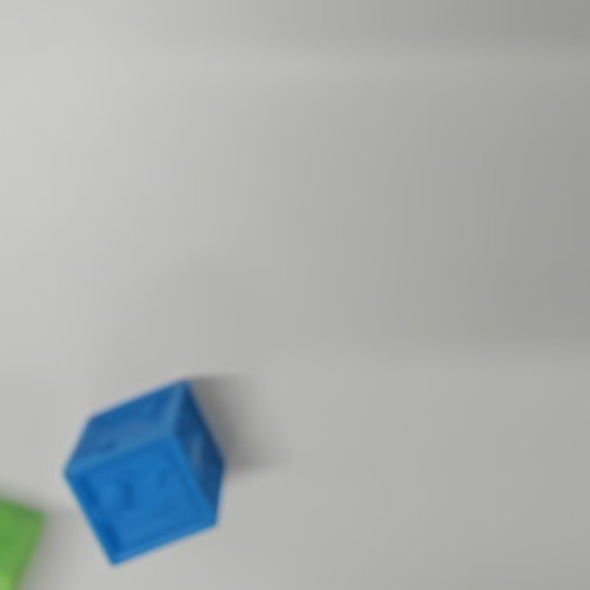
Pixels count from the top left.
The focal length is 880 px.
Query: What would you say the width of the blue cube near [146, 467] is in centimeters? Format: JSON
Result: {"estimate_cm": 7}
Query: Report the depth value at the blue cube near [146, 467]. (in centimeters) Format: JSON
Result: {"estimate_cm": 40}
